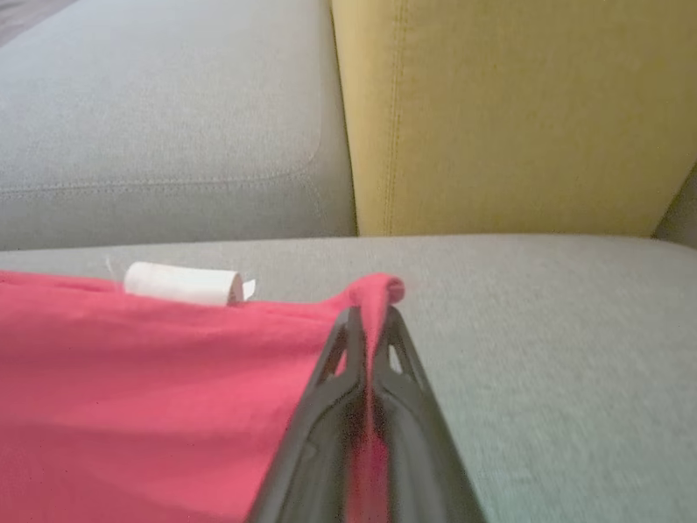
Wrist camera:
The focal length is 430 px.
Which one is closer to the lens, pixel (302, 258) or pixel (25, 198), in this image?
Answer:
pixel (302, 258)
What distance is pixel (142, 60) from the camera at (cm)? Digits only.
Answer:
56.9
i need the depth for pixel (535, 505)
(in cm) Digits only.
Answer:
15.6
